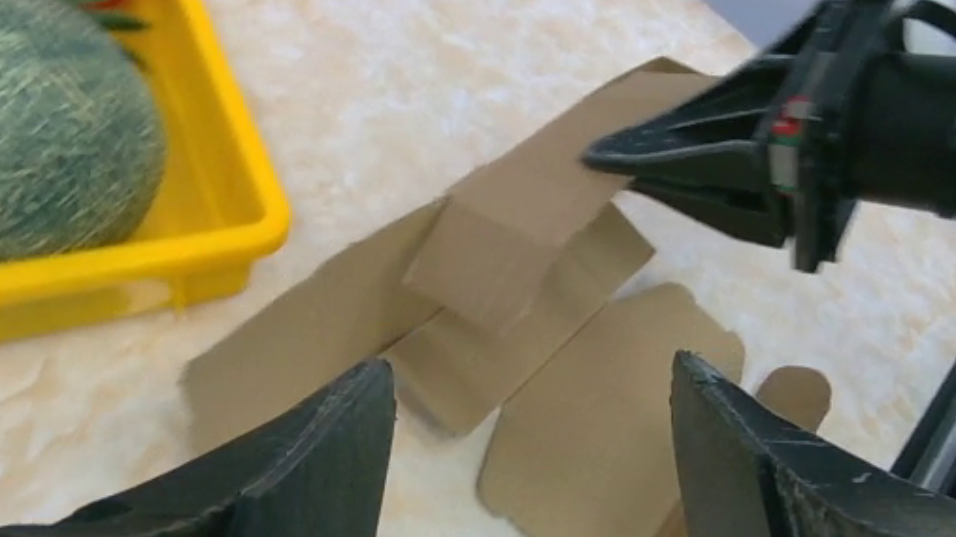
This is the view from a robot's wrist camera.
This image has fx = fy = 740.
### Along the gripper's forward direction, how far do the fingertips have left to the yellow tray at pixel (202,191) in metres?
0.202 metres forward.

### Operator check: the green netted melon at pixel (38,146) left or right of TCP?
Left.

### tcp to the green netted melon at pixel (38,146) along the approach axis, how far
Answer in metres.
About 0.116 metres along the axis.

